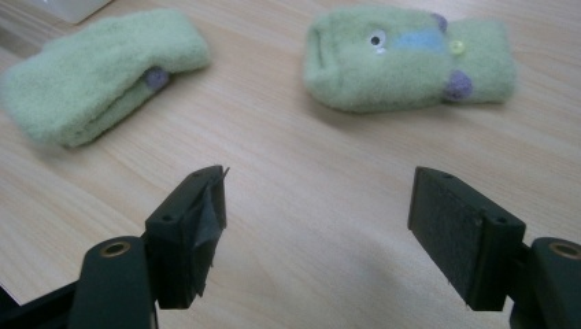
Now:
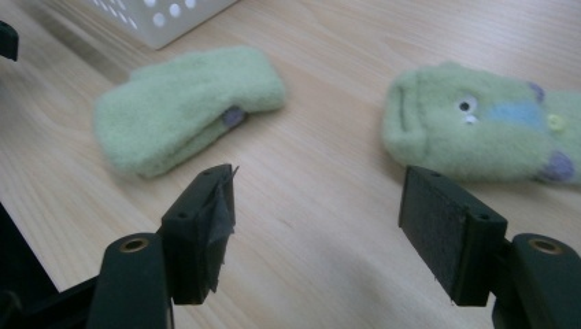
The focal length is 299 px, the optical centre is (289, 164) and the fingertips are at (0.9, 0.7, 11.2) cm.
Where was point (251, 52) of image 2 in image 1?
[170, 13]
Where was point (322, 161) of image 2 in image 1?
[249, 110]
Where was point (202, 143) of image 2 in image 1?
[126, 107]
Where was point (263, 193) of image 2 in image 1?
[193, 148]
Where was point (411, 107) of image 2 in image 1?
[327, 47]
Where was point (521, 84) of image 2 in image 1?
[423, 13]
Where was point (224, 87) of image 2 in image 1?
[141, 47]
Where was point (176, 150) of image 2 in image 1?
[97, 114]
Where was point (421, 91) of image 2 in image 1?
[334, 30]
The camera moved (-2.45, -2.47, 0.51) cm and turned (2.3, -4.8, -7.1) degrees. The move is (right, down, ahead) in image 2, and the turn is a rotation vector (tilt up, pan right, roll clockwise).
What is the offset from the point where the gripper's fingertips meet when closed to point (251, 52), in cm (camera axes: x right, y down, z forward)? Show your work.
Match in image 1: (170, 13)
Lens distortion: small
Corrected for the turn = (170, 13) rotated by (-2.3, 4.8, 7.1) degrees = (218, 20)
Shift in x = 218 − 251 = -33 px
Pixels from centre = 218 − 289 = -71 px
Depth = (focal length × move right − pixels from centre × move ahead) / shift = (299 × (-2.45) − (-71) × 0.51) / (-33) = (-732.55 − (-36.21)) / (-33) = -696.34 / (-33) = 21.1 cm
Right of the camera = (x − centre x) × depth / focal length = (251 − 289) × 21.1 / 299 = -2.7 cm
Down from the camera = (y − centre y) × depth / focal length = (52 − 164) × 21.1 / 299 = -7.9 cm
Offset = (right, down, depth) − fingertips = (-2.7, -7.9, 21.1) − (0.9, 0.7, 11.2) = (-3.6, -8.6, 9.9) cm
Would closing now pinch that exact spot? no
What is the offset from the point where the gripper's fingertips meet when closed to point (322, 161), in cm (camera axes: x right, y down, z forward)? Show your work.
Match in image 1: (249, 110)
Lens distortion: small
Corrected for the turn = (249, 110) rotated by (-2.3, 4.8, 7.1) degrees = (281, 120)
Shift in x = 281 − 322 = -41 px
Pixels from centre = 281 − 289 = -8 px
Depth = (focal length × move right − pixels from centre × move ahead) / shift = (299 × (-2.45) − (-8) × 0.51) / (-41) = (-732.55 − (-4.08)) / (-41) = -728.47 / (-41) = 17.8 cm
Right of the camera = (x − centre x) × depth / focal length = (322 − 289) × 17.8 / 299 = 2.0 cm
Down from the camera = (y − centre y) × depth / focal length = (161 − 164) × 17.8 / 299 = -0.2 cm
Offset = (right, down, depth) − fingertips = (2.0, -0.2, 17.8) − (0.9, 0.7, 11.2) = (1.1, -0.9, 6.6) cm
Would closing now pinch that exact spot? no
